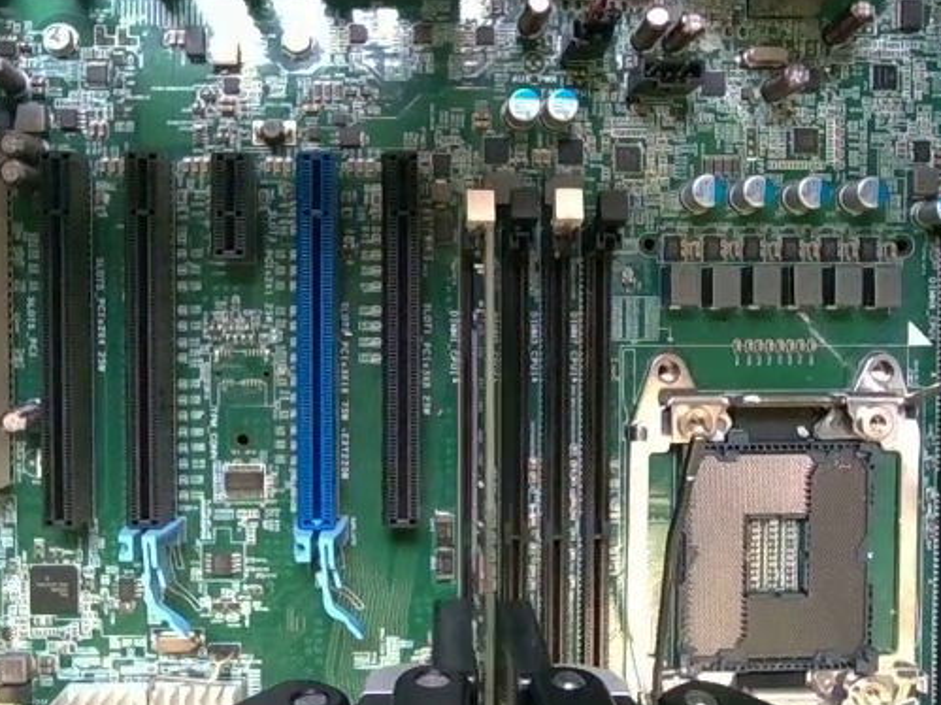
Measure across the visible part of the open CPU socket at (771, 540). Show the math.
Actual size ≈ 7.8 cm
Edges: (622, 542), (918, 539)
Apparent size = √((918 − 622)² + (542 − 539)²) = 296 px
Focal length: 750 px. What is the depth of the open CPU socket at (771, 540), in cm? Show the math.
Distance = focal length × actual size ÷ apparent size = 750 × 7.8 ÷ 296 = 19.8 cm
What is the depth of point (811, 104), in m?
0.19
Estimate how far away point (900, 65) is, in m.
0.19
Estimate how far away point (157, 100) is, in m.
0.18
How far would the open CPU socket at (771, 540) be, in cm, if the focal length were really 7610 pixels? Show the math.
Distance = focal length × actual size ÷ apparent size = 7610 × 7.8 ÷ 296 = 200.5 cm
